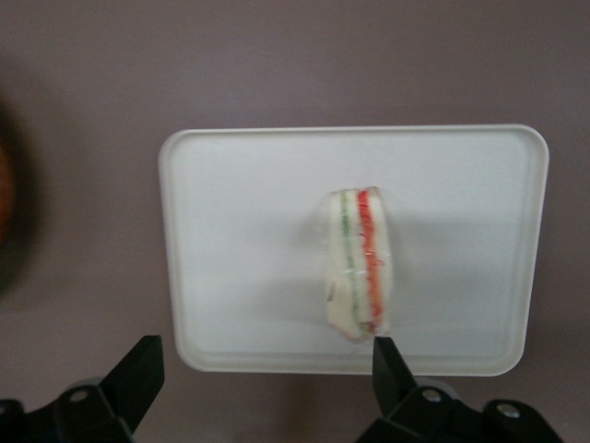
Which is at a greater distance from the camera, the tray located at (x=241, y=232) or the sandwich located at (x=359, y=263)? tray
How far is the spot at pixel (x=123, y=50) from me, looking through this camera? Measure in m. 0.351
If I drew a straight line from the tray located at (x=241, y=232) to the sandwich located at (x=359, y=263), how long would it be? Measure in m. 0.131
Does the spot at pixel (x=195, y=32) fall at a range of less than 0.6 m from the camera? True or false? true
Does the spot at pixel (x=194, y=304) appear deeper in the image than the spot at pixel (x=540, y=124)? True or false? true
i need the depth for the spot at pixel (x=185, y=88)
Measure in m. 0.355
